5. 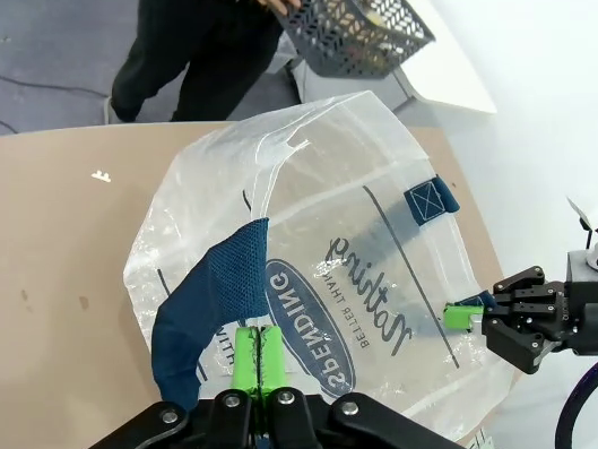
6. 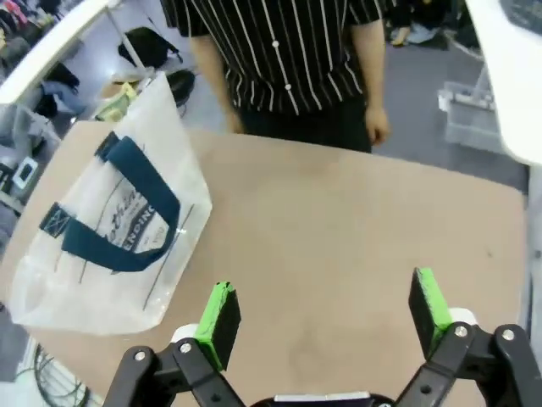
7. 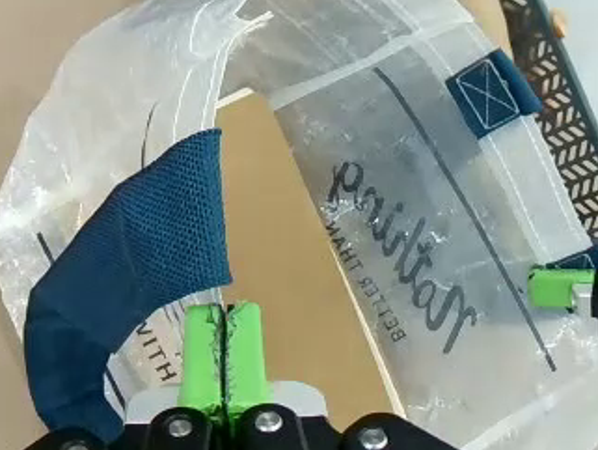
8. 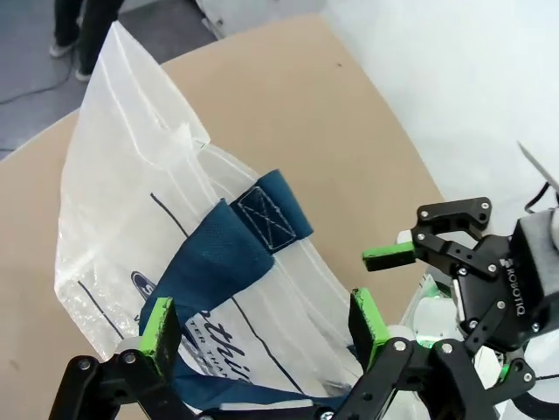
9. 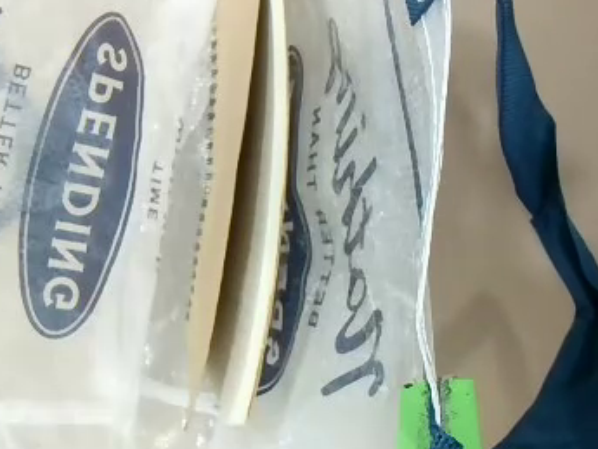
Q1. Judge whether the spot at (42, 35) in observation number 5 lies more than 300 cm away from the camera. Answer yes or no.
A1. No

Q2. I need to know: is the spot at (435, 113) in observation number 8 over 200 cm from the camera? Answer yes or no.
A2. No

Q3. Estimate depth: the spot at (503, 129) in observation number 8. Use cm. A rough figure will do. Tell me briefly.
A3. 90 cm, roughly.

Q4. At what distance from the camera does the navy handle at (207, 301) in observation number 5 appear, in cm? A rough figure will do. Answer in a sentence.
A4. The camera is 16 cm from the navy handle at (207, 301) in observation number 5.

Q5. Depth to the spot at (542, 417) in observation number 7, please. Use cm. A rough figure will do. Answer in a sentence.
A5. I'd estimate 31 cm.

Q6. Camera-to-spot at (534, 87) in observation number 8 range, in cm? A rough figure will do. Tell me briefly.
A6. About 73 cm from the camera.

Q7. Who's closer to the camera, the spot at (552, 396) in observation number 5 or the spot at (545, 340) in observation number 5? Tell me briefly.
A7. Looks like the spot at (545, 340) in observation number 5.

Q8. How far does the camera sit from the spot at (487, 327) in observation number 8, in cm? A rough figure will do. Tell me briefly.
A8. Roughly 15 cm.

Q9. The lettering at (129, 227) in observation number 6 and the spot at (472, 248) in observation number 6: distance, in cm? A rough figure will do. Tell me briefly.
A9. Best guess: 53 cm.

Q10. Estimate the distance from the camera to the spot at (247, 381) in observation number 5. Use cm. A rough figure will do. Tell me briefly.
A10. Somewhere near 12 cm.

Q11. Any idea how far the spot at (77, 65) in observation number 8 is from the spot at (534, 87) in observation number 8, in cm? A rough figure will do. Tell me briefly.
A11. Looks like 178 cm.

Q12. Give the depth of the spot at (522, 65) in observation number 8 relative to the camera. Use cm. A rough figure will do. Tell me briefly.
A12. 72 cm from the camera.

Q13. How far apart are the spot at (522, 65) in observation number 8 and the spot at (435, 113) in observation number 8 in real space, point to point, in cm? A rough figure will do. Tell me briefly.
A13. 40 cm

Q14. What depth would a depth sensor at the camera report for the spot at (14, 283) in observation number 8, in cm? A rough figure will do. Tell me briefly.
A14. Around 25 cm.

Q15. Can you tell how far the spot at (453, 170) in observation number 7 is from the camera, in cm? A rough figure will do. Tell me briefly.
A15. Approximately 31 cm.

